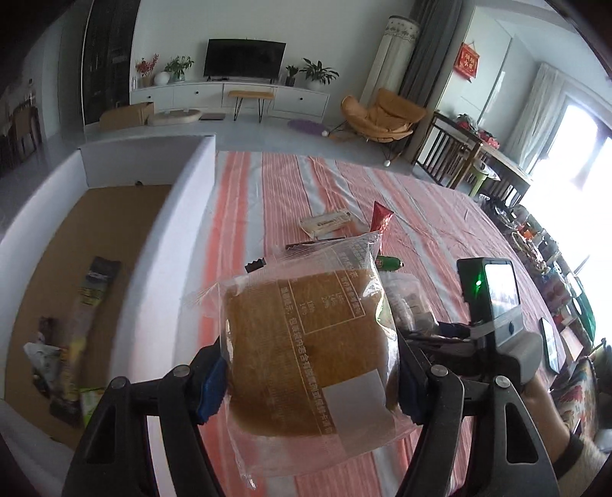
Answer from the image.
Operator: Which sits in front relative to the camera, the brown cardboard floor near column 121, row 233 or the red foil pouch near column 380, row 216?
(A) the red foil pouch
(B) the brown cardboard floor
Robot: B
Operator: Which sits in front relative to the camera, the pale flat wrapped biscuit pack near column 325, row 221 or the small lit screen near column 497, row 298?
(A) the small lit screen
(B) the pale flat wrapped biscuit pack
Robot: A
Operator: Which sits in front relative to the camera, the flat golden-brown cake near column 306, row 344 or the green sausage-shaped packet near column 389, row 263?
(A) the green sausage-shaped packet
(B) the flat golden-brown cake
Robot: B
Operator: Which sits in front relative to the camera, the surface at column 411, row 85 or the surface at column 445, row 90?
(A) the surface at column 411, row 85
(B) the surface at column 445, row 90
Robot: B
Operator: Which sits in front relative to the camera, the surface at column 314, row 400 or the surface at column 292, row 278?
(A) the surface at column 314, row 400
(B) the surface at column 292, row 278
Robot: A
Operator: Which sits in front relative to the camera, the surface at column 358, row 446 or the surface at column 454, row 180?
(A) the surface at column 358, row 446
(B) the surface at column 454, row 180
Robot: A
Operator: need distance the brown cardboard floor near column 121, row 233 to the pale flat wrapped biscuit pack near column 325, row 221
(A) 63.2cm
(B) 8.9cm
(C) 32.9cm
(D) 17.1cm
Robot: C
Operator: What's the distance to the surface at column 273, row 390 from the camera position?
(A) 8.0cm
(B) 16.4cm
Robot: A
